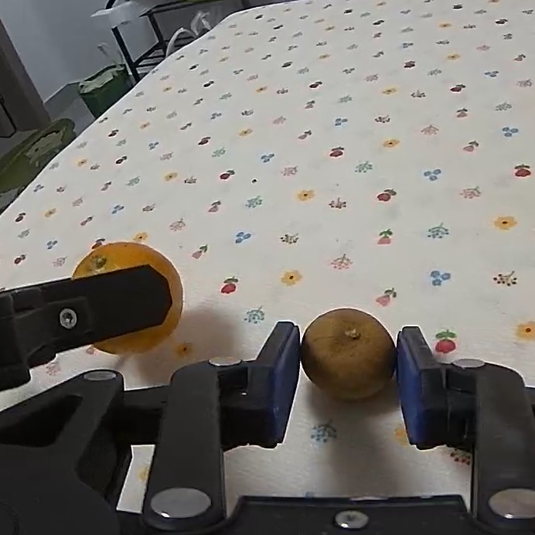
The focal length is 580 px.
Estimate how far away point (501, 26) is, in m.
0.344
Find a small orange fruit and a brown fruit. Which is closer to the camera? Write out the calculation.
Small orange fruit: at (151, 335), depth ≈ 17.4 cm
Brown fruit: at (345, 345), depth ≈ 13.2 cm
Compare the depths: 13.2 < 17.4
Closer: brown fruit
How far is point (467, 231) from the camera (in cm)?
21.1
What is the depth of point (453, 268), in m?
0.199
